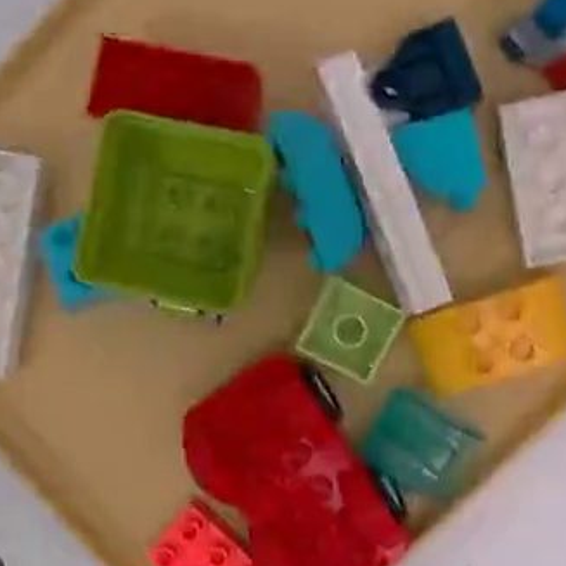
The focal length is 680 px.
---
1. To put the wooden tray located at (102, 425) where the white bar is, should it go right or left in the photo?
right
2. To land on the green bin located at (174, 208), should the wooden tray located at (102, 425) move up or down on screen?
up
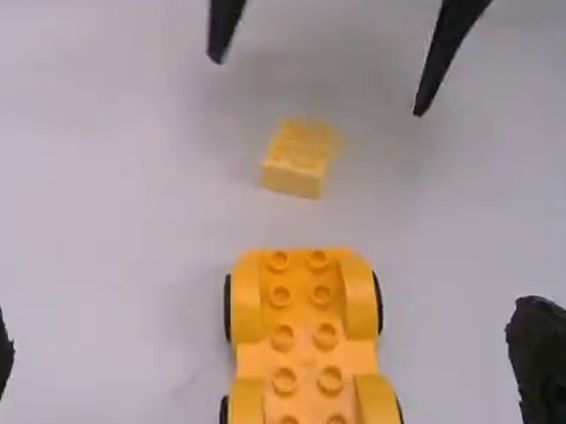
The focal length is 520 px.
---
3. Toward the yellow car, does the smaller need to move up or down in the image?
down
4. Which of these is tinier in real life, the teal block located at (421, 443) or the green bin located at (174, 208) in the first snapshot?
teal block
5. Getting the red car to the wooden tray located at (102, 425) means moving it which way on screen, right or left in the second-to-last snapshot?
left
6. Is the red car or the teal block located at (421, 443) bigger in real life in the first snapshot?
red car
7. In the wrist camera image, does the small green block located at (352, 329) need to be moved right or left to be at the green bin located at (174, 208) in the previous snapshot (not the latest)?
left
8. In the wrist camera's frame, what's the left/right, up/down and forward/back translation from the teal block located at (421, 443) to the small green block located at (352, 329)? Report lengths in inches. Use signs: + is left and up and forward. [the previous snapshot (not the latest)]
+1.1, +1.8, -0.2
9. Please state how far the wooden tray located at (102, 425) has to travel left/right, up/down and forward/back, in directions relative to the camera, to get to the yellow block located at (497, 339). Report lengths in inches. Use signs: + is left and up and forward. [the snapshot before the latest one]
-6.5, +1.5, -1.4
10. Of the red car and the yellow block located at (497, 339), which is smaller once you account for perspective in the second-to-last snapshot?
yellow block
